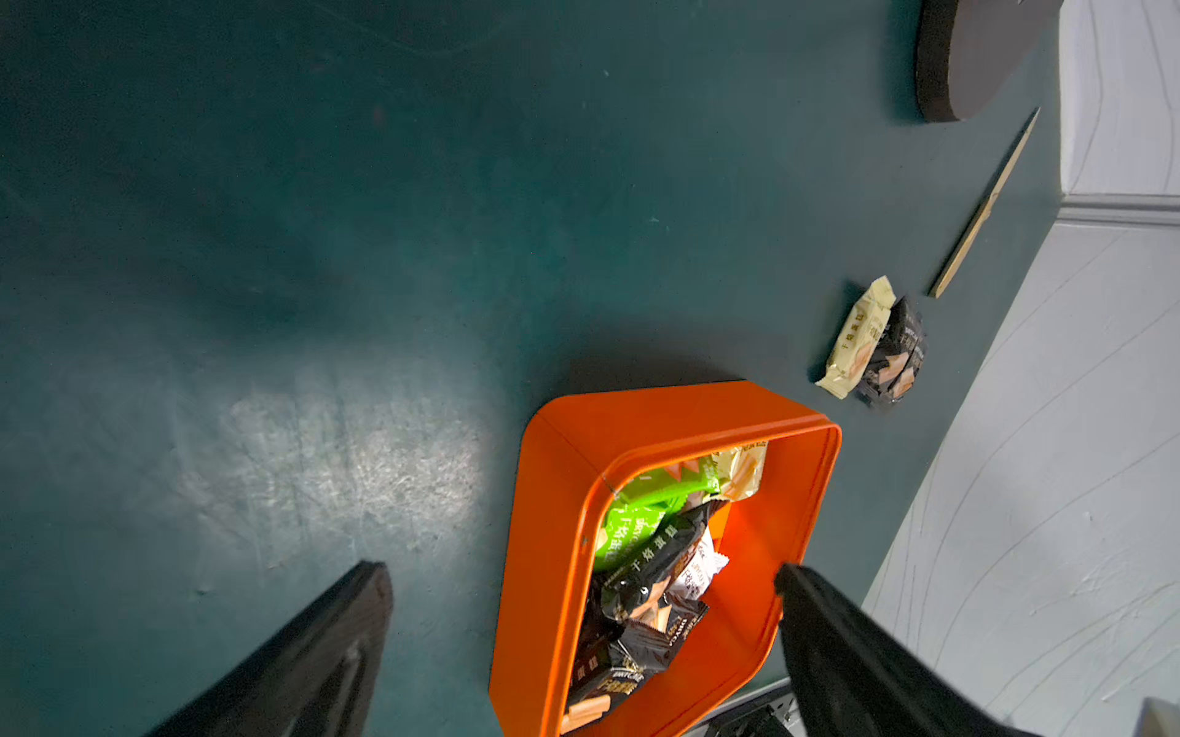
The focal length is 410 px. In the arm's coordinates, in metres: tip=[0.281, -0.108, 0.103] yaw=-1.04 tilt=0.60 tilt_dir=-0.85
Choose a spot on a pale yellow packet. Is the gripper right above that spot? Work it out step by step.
Pale yellow packet: pixel (866, 320)
Going straight down, the gripper lands at: (458, 421)
Error right in the picture ~ 0.305 m
Error up in the picture ~ -0.006 m (as if seen from straight overhead; perspective puts the point's pixel above the landing spot)
Picture right, in the arm's axes = (cos(yaw), sin(yaw)) = (cos(-1.04), sin(-1.04)) = (0.506, -0.862)
Picture up, in the arm's axes = (-sin(yaw), cos(yaw)) = (0.862, 0.506)
Move = error right * picture right + error up * picture up = 0.305 * (0.506, -0.862) + (-0.006) * (0.862, 0.506) = (0.149, -0.266) m
New position = tip + move = (0.281, -0.108) + (0.149, -0.266) = (0.430, -0.374) m
Distance to move = sqrt(0.149**2 + (-0.266)**2) = 0.305 m
Lined up (within 0.02 m)? 0.305 >= 0.02, so no
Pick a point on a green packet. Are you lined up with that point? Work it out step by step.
Green packet: pixel (657, 492)
Going straight down, the gripper lands at: (458, 421)
Error right in the picture ~ 0.071 m
Error up in the picture ~ -0.037 m
Picture right, in the arm's axes = (cos(yaw), sin(yaw)) = (cos(-1.04), sin(-1.04)) = (0.506, -0.862)
Picture up, in the arm's axes = (-sin(yaw), cos(yaw)) = (0.862, 0.506)
Move = error right * picture right + error up * picture up = 0.071 * (0.506, -0.862) + (-0.037) * (0.862, 0.506) = (0.004, -0.080) m
New position = tip + move = (0.281, -0.108) + (0.004, -0.080) = (0.285, -0.188) m
Distance to move = sqrt(0.004**2 + (-0.080)**2) = 0.080 m
Lined up (within 0.02 m)? 0.080 >= 0.02, so no
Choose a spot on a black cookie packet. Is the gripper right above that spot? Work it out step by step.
Black cookie packet: pixel (899, 354)
Going straight down, the gripper lands at: (458, 421)
Error right in the picture ~ 0.360 m
Error up in the picture ~ -0.040 m (as if seen from straight overhead; perspective puts the point's pixel above the landing spot)
Picture right, in the arm's axes = (cos(yaw), sin(yaw)) = (cos(-1.04), sin(-1.04)) = (0.506, -0.862)
Picture up, in the arm's axes = (-sin(yaw), cos(yaw)) = (0.862, 0.506)
Move = error right * picture right + error up * picture up = 0.360 * (0.506, -0.862) + (-0.040) * (0.862, 0.506) = (0.148, -0.331) m
New position = tip + move = (0.281, -0.108) + (0.148, -0.331) = (0.429, -0.439) m
Distance to move = sqrt(0.148**2 + (-0.331)**2) = 0.363 m
Lined up (within 0.02 m)? 0.363 >= 0.02, so no
